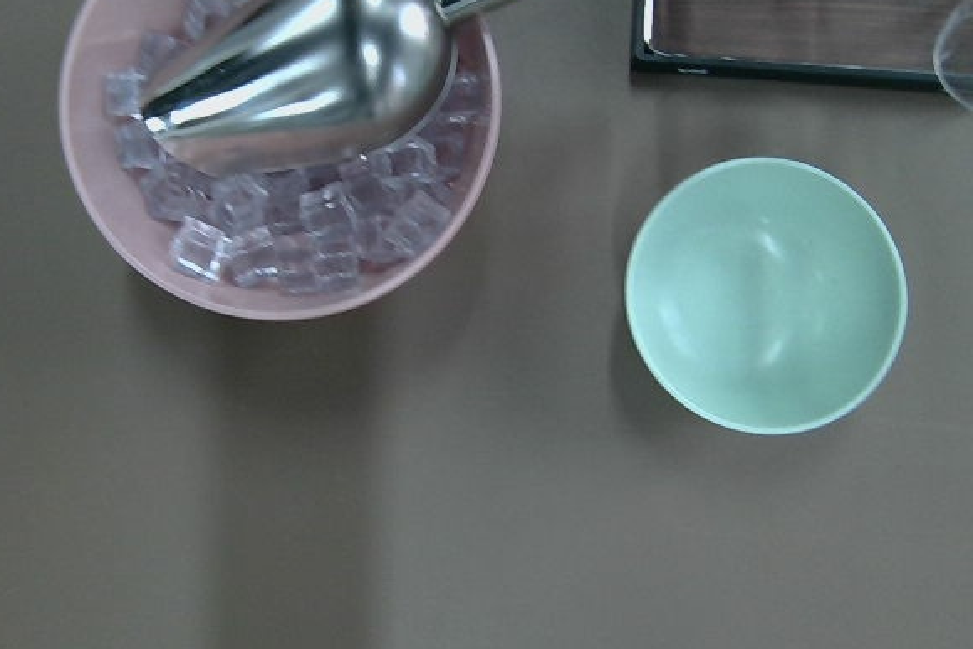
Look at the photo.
Query: Give me the width of the green bowl at pixel [765, 279], please. (in centimeters)
Result: Approx. 13.6 cm.
Query: What's the z-distance of the green bowl at pixel [765, 279] from the camera, in centimeters?
Result: Approx. 43.3 cm.
